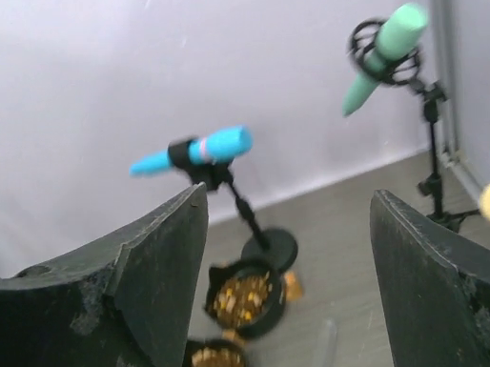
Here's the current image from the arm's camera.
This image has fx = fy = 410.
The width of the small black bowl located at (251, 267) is 135 millimeters.
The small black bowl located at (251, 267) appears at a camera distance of 719 millimeters.
